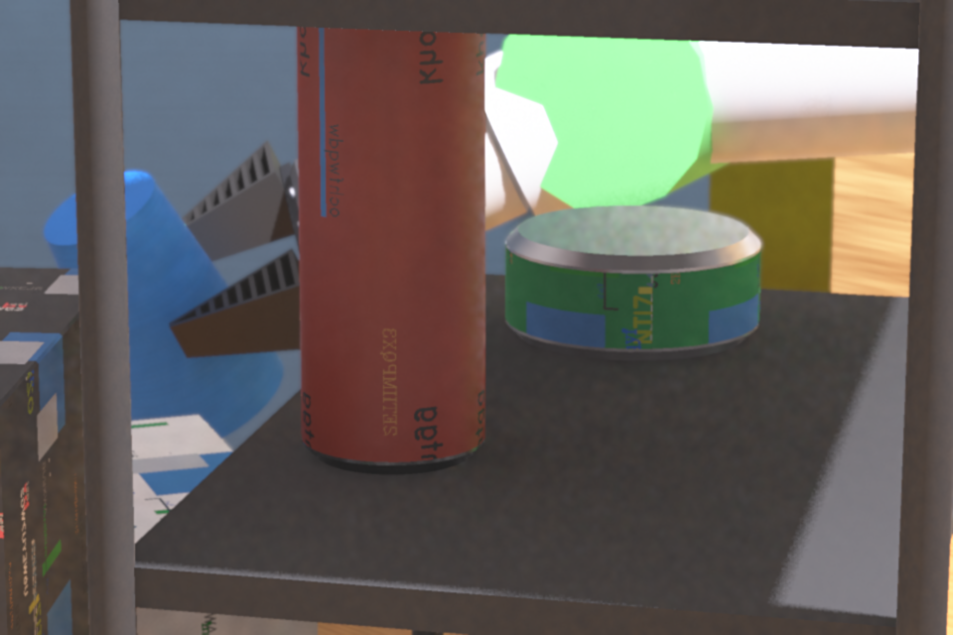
Distance from the surface at [745, 619] to the can near [391, 247]?
A: 251 millimeters
B: 100 millimeters
C: 158 millimeters
D: 397 millimeters
C
Tell me the distance from the camera to the can near [391, 247].
A: 828 millimeters
B: 1399 millimeters
A
Give an estimate of the distance between the surface at [26, 66] and the surface at [637, 182].
A: 468 millimeters
B: 961 millimeters
C: 1974 millimeters
D: 228 millimeters
C
Is the surface at [745, 619] in front of the surface at [670, 198], as seen from the camera?
A: Yes
B: No
A
Order the surface at [334, 616] and the surface at [323, 625] by distance to the camera: which is closest?
A: the surface at [334, 616]
B: the surface at [323, 625]
A
